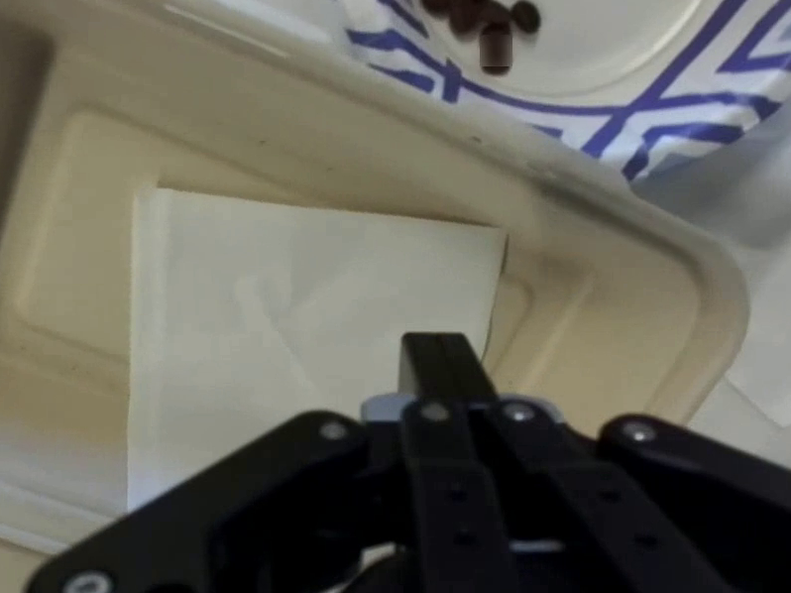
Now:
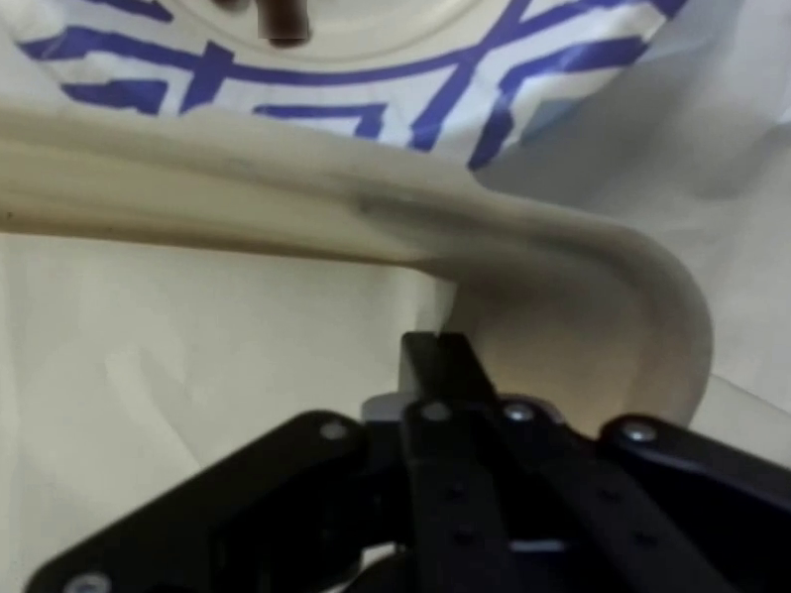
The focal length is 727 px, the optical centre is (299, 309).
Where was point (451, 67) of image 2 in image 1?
[607, 117]
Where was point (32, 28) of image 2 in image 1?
[365, 24]
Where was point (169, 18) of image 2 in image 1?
[427, 35]
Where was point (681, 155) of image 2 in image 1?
[737, 212]
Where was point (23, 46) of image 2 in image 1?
[350, 33]
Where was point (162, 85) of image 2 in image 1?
[431, 82]
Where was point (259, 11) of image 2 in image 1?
[480, 45]
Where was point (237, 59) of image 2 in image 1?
[463, 75]
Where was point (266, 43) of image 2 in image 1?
[480, 68]
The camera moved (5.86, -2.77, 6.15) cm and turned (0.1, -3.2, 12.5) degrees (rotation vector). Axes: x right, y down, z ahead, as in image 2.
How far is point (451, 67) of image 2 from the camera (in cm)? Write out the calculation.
In image 1: (607, 117)
Lens distortion: small
With the camera's turn undone = (607, 117) rotated by (-0.1, 3.2, -12.5) degrees = (605, 46)
Shift in x = 605 - 451 = 154 px
Pixels from centre = 605 - 299 = 306 px
Depth = (focal length * move right - pixels from centre * move ahead) / shift = (727 * 5.86 - 306 * 6.15) / 154 = (4260.22 - 1881.9) / 154 = 2378.32 / 154 = 15.4 cm
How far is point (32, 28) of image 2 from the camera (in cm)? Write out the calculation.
In image 1: (365, 24)
Lens distortion: small
With the camera's turn undone = (365, 24) rotated by (-0.1, 3.2, -12.5) degrees = (342, 12)
Shift in x = 342 - 32 = 310 px
Pixels from centre = 342 - 299 = 43 px
Depth = (focal length * move right - pixels from centre * move ahead) / shift = (727 * 5.86 - 43 * 6.15) / 310 = (4260.22 - 264.45) / 310 = 3995.77 / 310 = 12.9 cm
